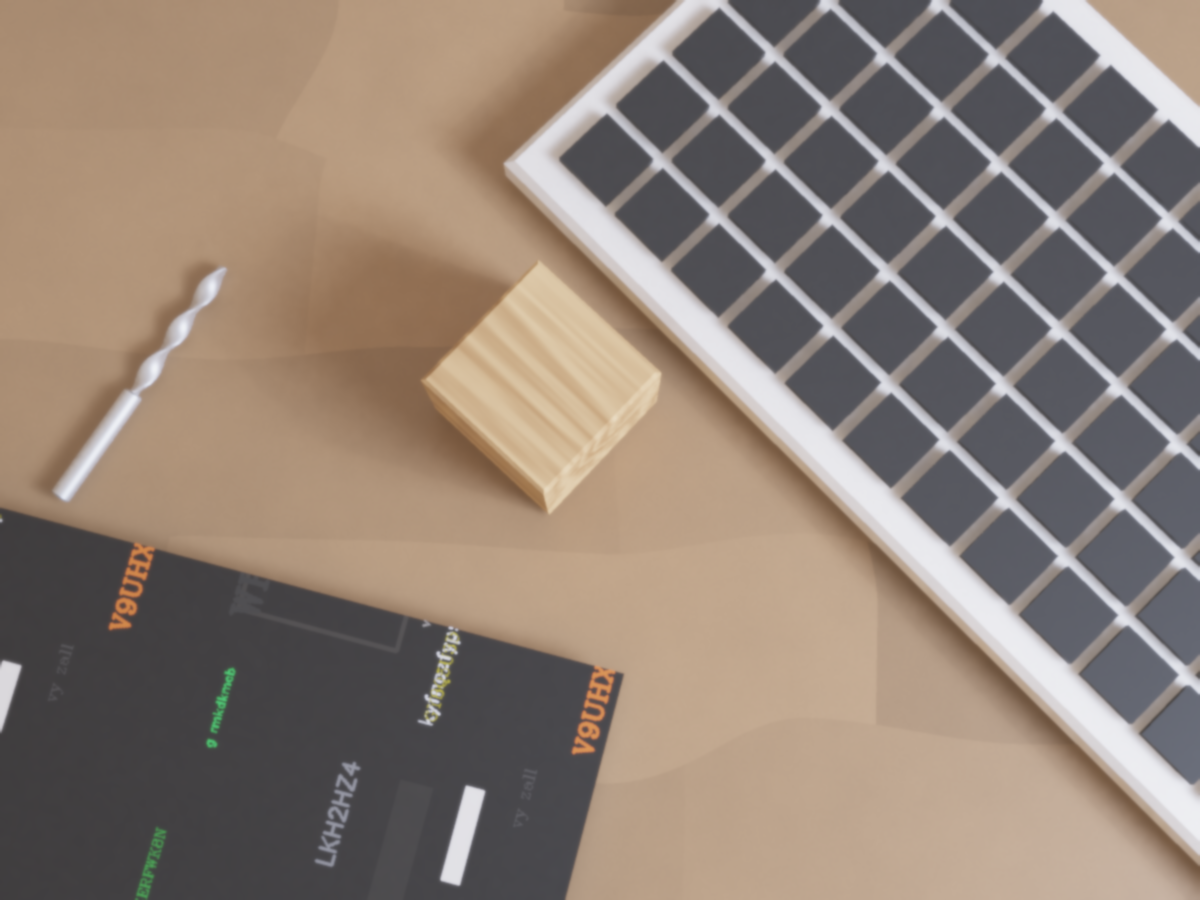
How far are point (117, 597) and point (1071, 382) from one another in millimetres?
229

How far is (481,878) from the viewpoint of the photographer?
417mm

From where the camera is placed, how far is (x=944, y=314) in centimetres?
43.0

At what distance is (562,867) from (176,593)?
0.361 feet

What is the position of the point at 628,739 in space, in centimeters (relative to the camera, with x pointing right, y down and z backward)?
(0.7, 6.8, -43.2)

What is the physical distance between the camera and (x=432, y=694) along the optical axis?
0.423m

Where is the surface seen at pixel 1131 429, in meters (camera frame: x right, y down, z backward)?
(0.124, -0.005, -0.425)

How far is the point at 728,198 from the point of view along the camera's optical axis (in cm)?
43.7

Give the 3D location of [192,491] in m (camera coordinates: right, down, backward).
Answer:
(-0.098, 0.010, -0.441)

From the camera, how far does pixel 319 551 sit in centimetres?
43.8

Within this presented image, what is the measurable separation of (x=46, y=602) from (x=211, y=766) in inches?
2.16

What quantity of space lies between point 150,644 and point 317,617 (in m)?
0.039

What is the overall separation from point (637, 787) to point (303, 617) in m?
0.088

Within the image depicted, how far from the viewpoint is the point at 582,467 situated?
421 millimetres

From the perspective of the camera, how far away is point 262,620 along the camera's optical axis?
0.426 m

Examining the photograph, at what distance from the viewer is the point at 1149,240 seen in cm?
43.5

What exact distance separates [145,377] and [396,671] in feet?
0.311

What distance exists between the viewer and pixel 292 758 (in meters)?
0.421
